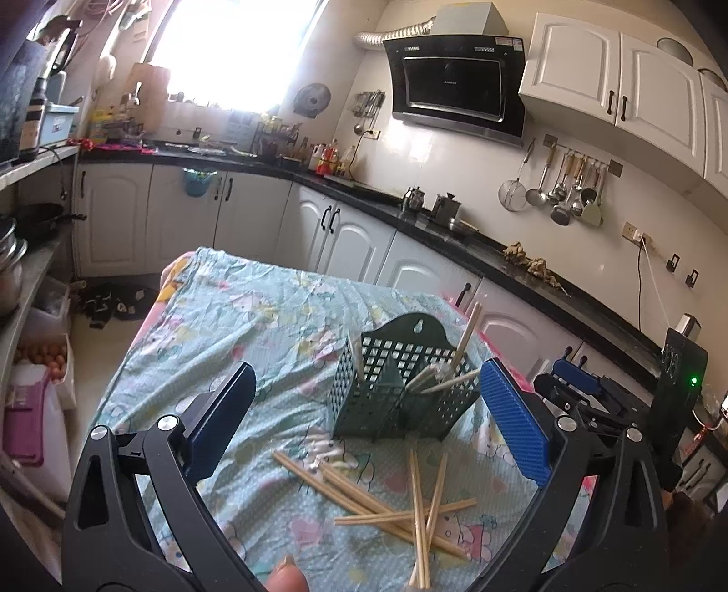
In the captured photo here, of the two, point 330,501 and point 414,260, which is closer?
point 330,501

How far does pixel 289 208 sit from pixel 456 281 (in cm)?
111.0

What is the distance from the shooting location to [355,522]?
0.207 m

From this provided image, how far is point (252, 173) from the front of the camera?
1.350 metres

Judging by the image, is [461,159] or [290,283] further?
[461,159]

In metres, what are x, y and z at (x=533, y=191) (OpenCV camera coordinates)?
(0.833, -0.486, 1.133)

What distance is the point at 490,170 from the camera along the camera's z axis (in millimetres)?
1287

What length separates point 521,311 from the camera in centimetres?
76.1

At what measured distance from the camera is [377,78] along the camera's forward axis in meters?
1.758

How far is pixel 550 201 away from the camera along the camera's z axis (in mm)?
1086

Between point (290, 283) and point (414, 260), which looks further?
point (414, 260)

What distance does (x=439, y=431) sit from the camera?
359 mm

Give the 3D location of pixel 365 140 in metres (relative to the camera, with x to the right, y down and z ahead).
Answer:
(0.016, -1.119, 1.884)

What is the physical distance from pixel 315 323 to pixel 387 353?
0.716 ft

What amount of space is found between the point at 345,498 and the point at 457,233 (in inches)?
45.46

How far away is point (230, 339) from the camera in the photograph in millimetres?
400

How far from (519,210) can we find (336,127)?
1.622 metres

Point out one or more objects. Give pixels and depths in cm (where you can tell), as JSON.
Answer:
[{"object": "light blue cartoon-print cloth", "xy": [237, 328], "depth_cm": 43.8}, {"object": "dark green mesh utensil caddy", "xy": [401, 401]}]
